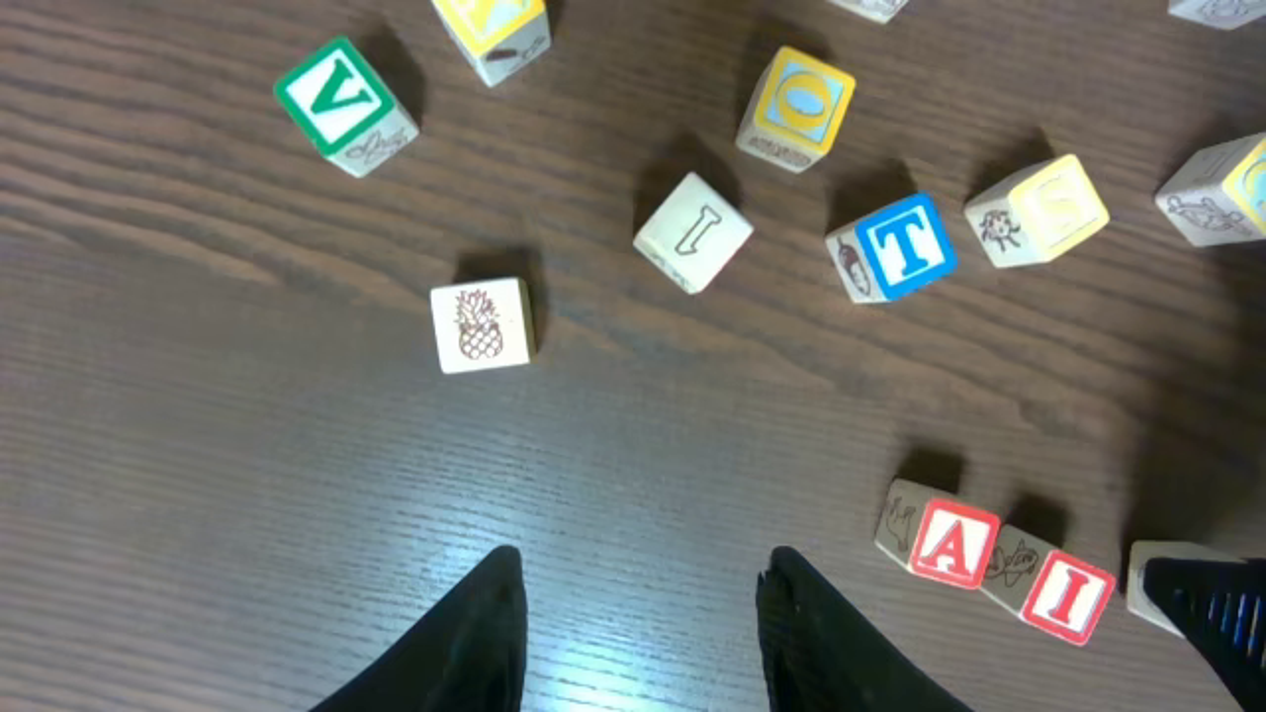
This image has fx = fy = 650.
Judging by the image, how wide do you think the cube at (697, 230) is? around 2.9 cm
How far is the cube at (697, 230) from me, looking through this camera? around 22.4 cm
